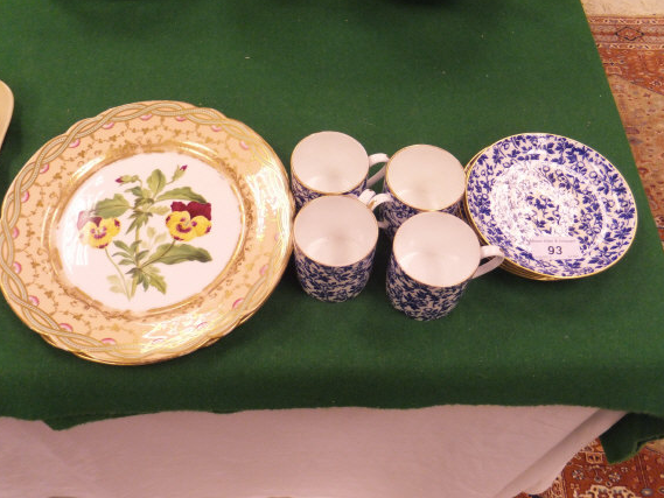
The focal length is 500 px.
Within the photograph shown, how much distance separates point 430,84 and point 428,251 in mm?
283

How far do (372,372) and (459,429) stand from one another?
0.21m

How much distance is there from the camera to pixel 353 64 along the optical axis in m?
0.73

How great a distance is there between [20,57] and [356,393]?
66 centimetres

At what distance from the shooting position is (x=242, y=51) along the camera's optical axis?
2.41ft

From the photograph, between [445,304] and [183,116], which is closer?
[445,304]

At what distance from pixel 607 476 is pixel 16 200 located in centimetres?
117

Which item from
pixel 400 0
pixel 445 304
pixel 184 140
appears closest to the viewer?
pixel 445 304

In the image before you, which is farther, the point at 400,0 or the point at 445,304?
the point at 400,0

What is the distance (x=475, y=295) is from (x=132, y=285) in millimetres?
373

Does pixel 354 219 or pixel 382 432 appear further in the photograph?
pixel 382 432

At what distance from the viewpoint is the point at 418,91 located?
0.71m

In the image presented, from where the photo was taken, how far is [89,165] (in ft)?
1.93

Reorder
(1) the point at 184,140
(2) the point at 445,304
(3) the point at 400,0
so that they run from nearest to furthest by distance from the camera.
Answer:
(2) the point at 445,304 < (1) the point at 184,140 < (3) the point at 400,0

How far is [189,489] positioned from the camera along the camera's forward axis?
90 centimetres

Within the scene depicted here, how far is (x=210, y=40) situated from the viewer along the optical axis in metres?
0.74

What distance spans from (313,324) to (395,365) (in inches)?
3.8

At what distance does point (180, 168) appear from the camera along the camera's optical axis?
597 millimetres

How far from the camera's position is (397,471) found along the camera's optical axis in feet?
2.66

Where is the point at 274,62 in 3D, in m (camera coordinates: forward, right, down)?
(0.73, -0.08, -0.27)

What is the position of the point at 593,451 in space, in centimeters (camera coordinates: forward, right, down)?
(106, 55, 43)

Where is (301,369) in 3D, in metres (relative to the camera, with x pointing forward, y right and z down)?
(0.53, -0.03, 0.13)

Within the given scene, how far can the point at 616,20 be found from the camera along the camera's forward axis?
1.64 meters
